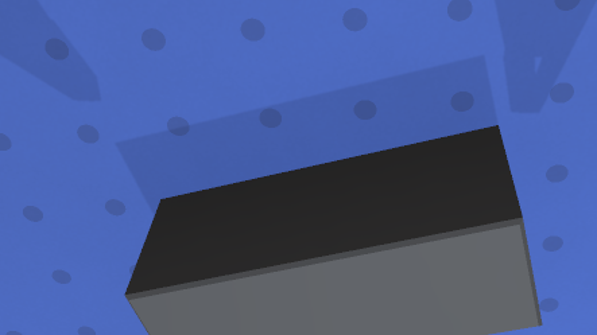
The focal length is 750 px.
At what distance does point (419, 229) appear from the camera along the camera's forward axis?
0.390 feet

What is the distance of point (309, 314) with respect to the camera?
0.419 feet

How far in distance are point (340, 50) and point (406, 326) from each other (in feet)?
0.161

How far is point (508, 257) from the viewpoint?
11.7 centimetres

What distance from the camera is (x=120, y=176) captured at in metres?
0.151

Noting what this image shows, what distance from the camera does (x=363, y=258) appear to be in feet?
0.393

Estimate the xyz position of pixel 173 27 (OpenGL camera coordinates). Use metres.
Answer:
(-0.021, 0.024, -0.132)

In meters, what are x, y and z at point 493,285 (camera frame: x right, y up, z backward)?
(0.032, -0.019, -0.121)

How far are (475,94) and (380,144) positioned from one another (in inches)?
0.78

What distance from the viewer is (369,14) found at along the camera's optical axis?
12.7 cm

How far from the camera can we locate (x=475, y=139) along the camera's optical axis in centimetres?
13.5

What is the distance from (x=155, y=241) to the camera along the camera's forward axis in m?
0.140
